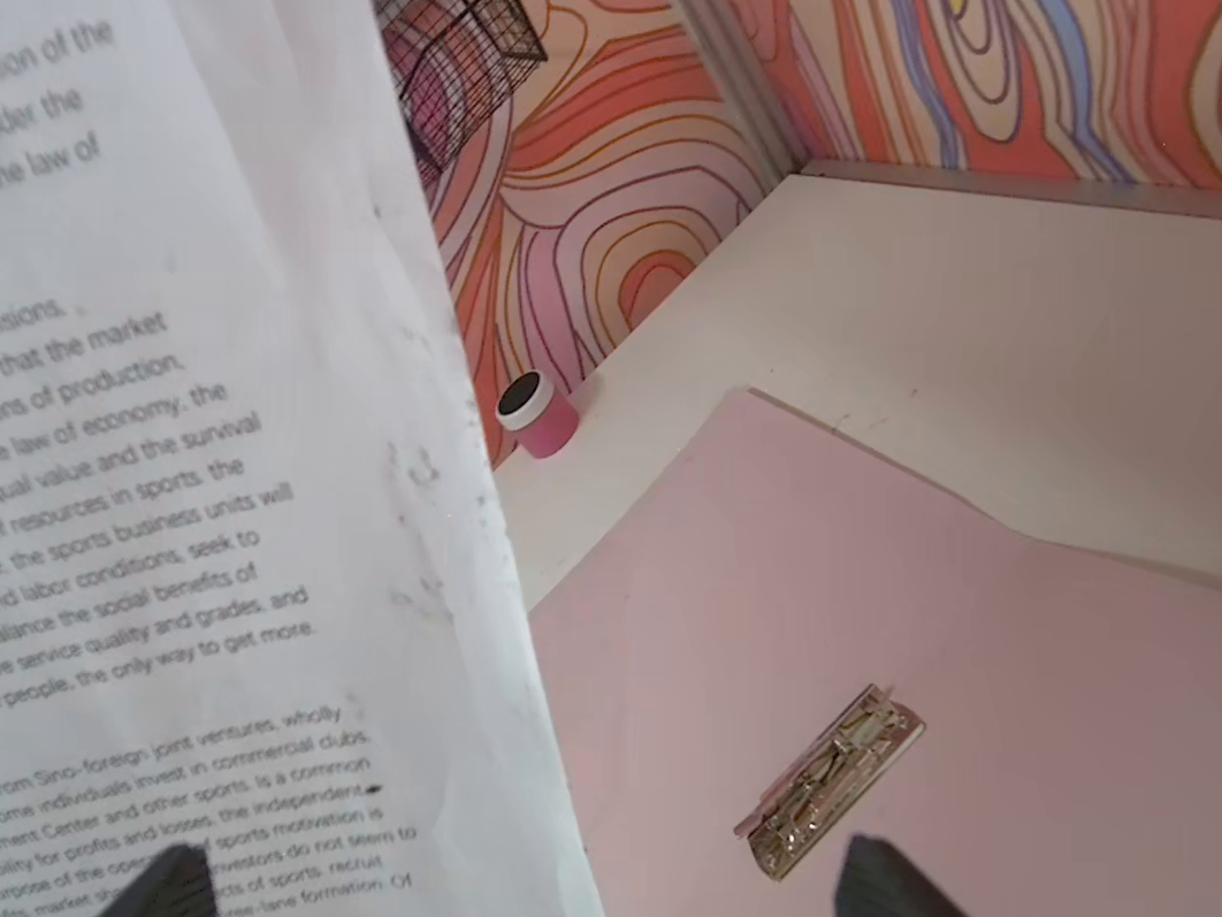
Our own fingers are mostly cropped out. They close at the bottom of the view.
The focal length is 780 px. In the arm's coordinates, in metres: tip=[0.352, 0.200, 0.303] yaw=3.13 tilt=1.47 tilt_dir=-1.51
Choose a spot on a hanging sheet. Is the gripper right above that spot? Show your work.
Hanging sheet: pixel (52, 473)
Going straight down, the gripper lands: below the image
Error right in the image ≈ -0.047 m
Error up in the image ≈ 0.051 m
Image right, in the arm's axes = (cos(yaw), sin(yaw)) = (cos(3.13), sin(3.13)) = (-1.000, 0.012)
Image up, in the arm's axes = (-sin(yaw), cos(yaw)) = (-0.012, -1.000)
Move = error right × image right + error up × image up = -0.047 × (-1.000, 0.012) + 0.051 × (-0.012, -1.000) = (0.046, -0.052) m
Goal = tip + move = (0.352, 0.200) + (0.046, -0.052) = (0.398, 0.148) m
Distance to move = √(0.046² + (-0.052)²) = 0.069 m
Lined up (within 0.02 m)? 0.069 ≥ 0.02, so no
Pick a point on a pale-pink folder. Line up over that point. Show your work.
Pale-pink folder: pixel (1128, 772)
Going straight down, the gripper lands: below the image
Error right in the image ≈ 0.093 m
Error up in the image ≈ 0.132 m
Image right, in the arm's axes = (cos(yaw), sin(yaw)) = (cos(3.13), sin(3.13)) = (-1.000, 0.012)
Image up, in the arm's axes = (-sin(yaw), cos(yaw)) = (-0.012, -1.000)
Move = error right × image right + error up × image up = 0.093 × (-1.000, 0.012) + 0.132 × (-0.012, -1.000) = (-0.095, -0.131) m
Goal = tip + move = (0.352, 0.200) + (-0.095, -0.131) = (0.257, 0.069) m
Distance to move = √((-0.095)² + (-0.131)²) = 0.162 m
Lined up to begin with (within 0.02 m)? 0.162 ≥ 0.02, so no
